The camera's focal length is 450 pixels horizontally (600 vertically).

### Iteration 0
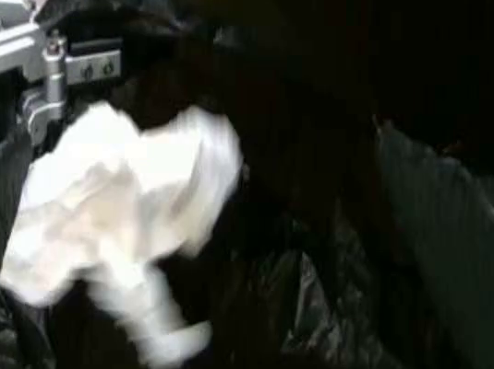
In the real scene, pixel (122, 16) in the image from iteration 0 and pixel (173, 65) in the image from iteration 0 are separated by 4.5 cm, point to point.
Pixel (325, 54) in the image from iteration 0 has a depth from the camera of 21.6 cm.

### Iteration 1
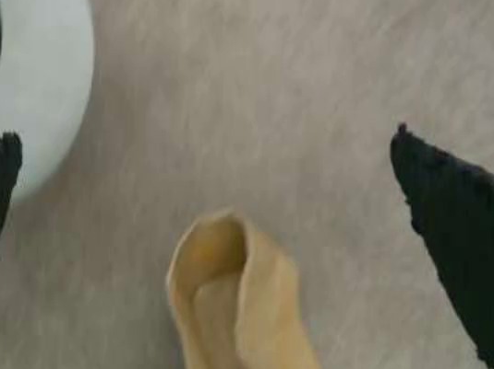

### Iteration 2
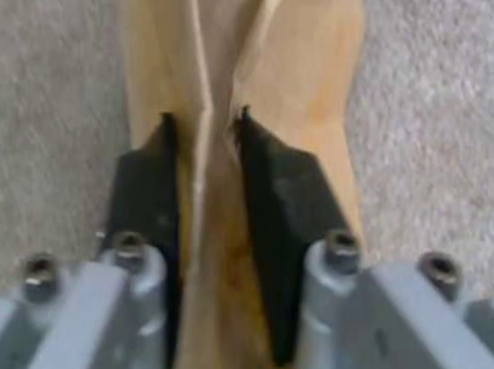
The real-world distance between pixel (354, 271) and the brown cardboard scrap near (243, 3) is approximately 10.5 cm.
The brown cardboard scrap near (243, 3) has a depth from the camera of 16.8 cm.
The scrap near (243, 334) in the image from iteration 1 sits 32.7 cm from the camera.
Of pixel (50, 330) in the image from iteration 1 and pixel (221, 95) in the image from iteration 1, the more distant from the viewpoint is pixel (221, 95) in the image from iteration 1.
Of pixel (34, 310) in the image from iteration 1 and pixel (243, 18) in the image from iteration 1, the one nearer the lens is pixel (34, 310) in the image from iteration 1.
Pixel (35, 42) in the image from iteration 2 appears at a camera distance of 16.7 cm.
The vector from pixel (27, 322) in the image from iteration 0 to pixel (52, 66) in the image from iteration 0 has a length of 9.6 cm.
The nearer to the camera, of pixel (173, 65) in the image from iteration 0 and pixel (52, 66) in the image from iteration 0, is pixel (52, 66) in the image from iteration 0.
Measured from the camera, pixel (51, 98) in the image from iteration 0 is 19.4 cm away.
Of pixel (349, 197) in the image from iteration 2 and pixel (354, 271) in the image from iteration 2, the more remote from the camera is pixel (349, 197) in the image from iteration 2.
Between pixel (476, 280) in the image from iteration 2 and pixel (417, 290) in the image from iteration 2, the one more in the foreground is pixel (417, 290) in the image from iteration 2.
